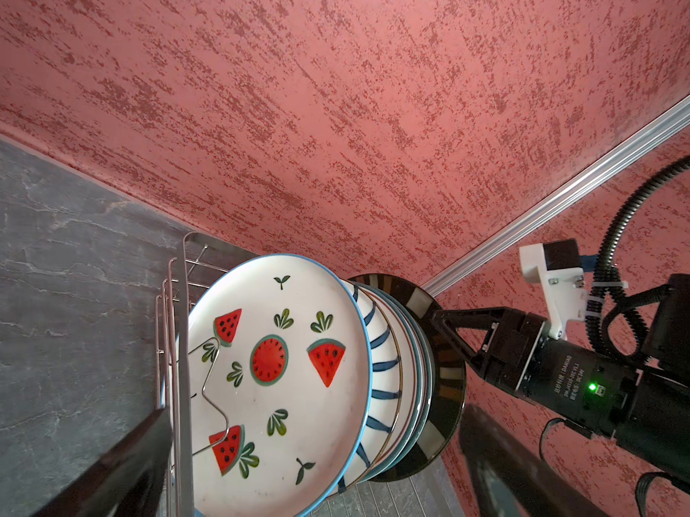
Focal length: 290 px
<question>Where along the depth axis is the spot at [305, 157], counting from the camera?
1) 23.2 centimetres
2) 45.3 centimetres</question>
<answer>2) 45.3 centimetres</answer>
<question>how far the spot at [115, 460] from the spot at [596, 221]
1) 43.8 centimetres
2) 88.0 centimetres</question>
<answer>2) 88.0 centimetres</answer>
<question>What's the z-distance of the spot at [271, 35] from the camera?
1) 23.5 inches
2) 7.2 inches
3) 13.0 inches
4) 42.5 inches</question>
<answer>3) 13.0 inches</answer>
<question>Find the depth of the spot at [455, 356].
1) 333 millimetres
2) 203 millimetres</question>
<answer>1) 333 millimetres</answer>
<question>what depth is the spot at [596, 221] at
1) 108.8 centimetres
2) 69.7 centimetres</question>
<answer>2) 69.7 centimetres</answer>
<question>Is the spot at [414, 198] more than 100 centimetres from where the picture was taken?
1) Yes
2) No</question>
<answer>2) No</answer>
